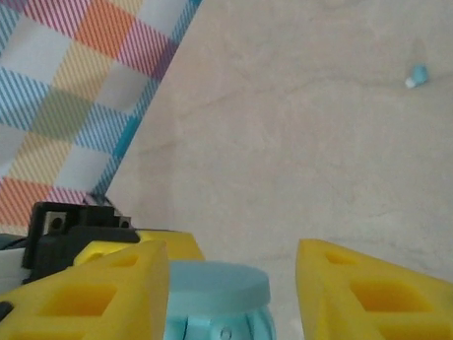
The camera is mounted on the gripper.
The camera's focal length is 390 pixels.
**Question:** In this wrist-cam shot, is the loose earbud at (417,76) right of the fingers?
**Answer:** yes

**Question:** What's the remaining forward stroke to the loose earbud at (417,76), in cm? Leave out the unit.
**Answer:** 32.7

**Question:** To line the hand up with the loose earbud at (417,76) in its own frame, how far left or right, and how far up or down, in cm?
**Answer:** 20.6 to the right / 7.6 down

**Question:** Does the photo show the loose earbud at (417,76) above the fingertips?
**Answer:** yes

